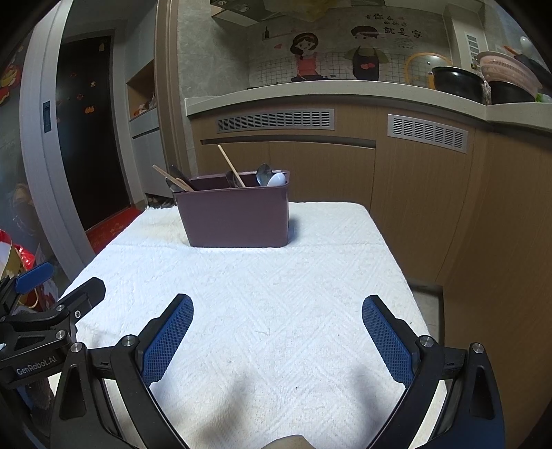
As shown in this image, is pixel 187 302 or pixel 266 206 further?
pixel 266 206

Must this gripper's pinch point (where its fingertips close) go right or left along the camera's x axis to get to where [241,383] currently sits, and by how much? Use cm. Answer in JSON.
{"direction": "left", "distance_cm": 3.4}

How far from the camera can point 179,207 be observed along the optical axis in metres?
0.321

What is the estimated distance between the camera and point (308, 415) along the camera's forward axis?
12.8 cm

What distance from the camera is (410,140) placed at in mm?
550

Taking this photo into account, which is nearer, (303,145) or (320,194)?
(303,145)

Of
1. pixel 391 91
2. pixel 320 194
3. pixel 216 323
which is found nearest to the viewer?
pixel 216 323

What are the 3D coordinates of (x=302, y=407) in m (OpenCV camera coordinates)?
(0.022, 0.148, 0.136)

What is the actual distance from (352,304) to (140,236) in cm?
43.8

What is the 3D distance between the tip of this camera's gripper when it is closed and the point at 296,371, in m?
0.101

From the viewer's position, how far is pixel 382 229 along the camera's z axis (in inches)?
30.01

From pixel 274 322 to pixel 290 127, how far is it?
745 millimetres

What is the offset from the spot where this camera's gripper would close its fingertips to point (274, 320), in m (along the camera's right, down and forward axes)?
(-0.004, 0.060, 0.094)

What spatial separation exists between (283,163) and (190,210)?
0.615 metres

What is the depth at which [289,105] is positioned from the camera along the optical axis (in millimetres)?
706

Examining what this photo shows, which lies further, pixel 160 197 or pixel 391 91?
pixel 160 197

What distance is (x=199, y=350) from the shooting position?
19.0 cm

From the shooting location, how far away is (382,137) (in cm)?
60.0

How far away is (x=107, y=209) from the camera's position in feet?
5.922

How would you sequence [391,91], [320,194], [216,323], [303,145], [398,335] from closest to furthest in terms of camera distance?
[398,335], [216,323], [391,91], [303,145], [320,194]

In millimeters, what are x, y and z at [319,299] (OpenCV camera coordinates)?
(52, 79, 244)

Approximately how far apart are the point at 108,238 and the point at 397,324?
6.869ft

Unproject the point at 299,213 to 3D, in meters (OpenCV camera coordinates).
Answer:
(0.047, -0.043, 0.436)

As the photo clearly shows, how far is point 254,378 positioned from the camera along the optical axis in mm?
165

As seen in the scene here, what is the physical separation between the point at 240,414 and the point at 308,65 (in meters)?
1.533

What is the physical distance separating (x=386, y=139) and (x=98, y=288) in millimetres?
782

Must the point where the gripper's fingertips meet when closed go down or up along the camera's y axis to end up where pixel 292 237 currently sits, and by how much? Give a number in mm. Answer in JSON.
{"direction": "up", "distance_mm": 32}
